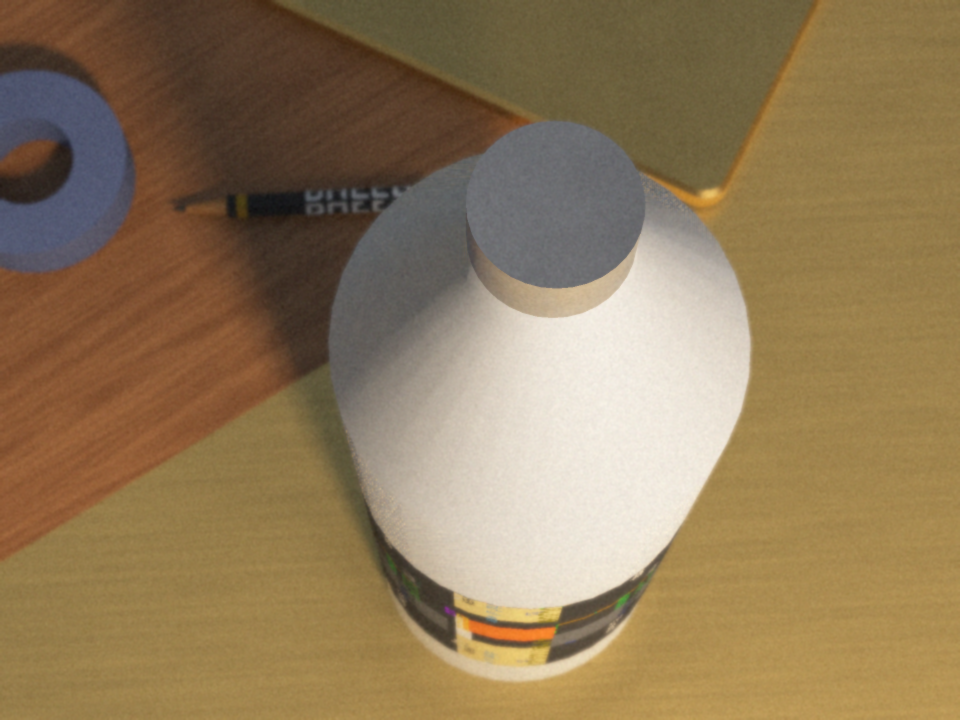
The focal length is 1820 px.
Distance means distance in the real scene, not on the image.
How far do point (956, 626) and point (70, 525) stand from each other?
294 millimetres

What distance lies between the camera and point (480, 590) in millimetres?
425

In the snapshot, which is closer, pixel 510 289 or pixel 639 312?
pixel 510 289

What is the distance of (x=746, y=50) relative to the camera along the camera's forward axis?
0.640 metres

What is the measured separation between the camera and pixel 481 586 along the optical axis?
42.0 cm

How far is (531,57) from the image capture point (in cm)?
63.9

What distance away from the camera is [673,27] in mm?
642

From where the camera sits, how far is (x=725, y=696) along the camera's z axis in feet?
1.929

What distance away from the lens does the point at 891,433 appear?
24.13 inches

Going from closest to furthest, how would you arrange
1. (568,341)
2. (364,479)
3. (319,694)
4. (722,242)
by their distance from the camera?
(568,341)
(364,479)
(319,694)
(722,242)

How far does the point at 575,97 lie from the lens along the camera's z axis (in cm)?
63.5

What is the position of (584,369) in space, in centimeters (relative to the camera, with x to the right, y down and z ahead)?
(1.9, 0.2, 33.0)

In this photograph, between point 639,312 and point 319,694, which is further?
point 319,694

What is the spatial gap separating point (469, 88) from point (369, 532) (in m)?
0.159

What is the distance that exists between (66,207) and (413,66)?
0.130 meters

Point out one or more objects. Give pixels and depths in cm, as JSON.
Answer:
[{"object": "bottle", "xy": [534, 393], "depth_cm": 33.3}]

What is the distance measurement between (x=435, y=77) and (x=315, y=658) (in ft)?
0.676

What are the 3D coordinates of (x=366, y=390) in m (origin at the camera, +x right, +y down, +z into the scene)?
(-0.023, 0.006, 0.363)
